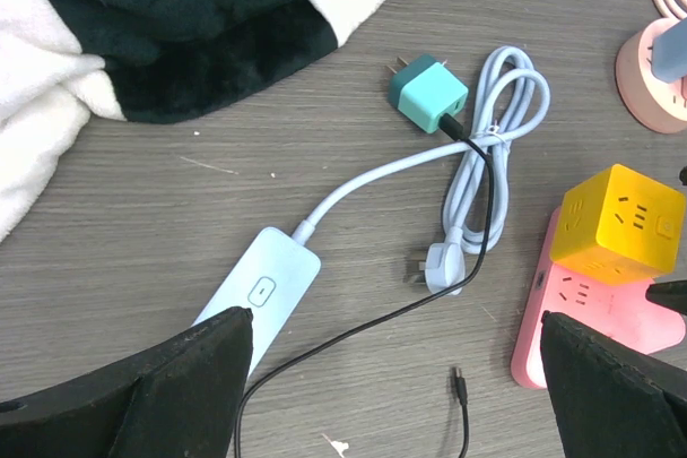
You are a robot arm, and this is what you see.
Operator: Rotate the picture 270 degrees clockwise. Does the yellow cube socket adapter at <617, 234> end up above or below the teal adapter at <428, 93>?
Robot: above
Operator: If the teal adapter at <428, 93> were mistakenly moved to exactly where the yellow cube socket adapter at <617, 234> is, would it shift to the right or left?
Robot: right
